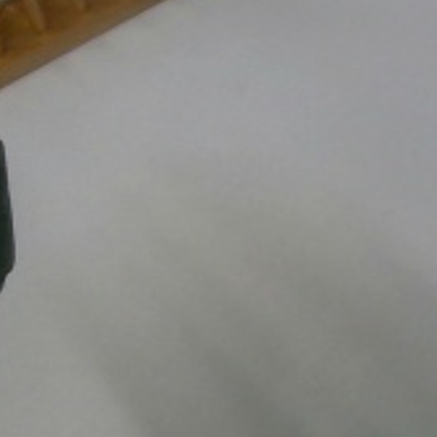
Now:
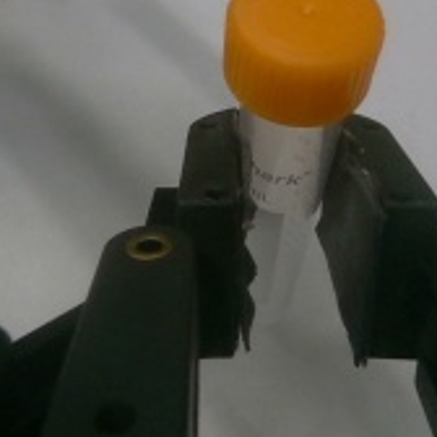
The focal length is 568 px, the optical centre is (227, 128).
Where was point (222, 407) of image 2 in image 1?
out of view
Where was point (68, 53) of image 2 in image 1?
[88, 130]
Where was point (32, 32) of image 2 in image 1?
[55, 114]
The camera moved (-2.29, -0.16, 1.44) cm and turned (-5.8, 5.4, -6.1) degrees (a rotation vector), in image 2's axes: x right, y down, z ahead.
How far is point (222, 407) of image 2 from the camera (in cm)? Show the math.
Same point in image 1: out of view, so can't triangulate
Depth ≈ 18.8 cm
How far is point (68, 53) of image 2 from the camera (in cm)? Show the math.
Same point in image 1: (88, 130)
Lens distortion: small
With the camera's turn undone = (88, 130) rotated by (5.8, -5.4, 6.1) degrees = (32, 53)
Parallax in x = 32 - 68 = -36 px
Pixels from centre = 32 - 227 = -195 px
Depth = (focal length × move right - pixels from centre × move ahead) / parallax = (568 × (-2.29) - (-195) × 1.44) / (-36) = (-1300.72 - (-280.8)) / (-36) = -1019.92 / (-36) = 28.3 cm
